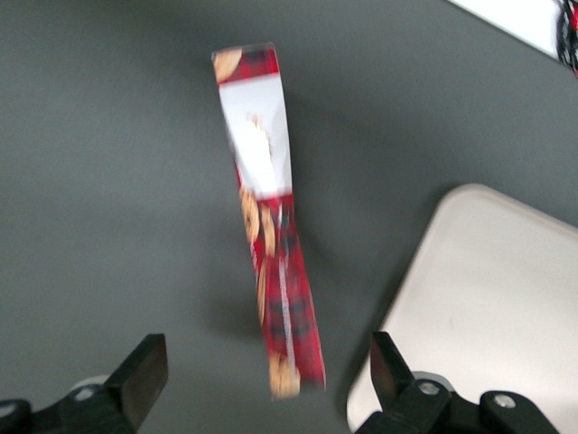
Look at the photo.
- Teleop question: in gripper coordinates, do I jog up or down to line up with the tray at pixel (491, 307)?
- down
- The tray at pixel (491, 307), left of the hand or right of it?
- right
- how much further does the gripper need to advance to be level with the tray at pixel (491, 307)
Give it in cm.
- ~16.9 cm
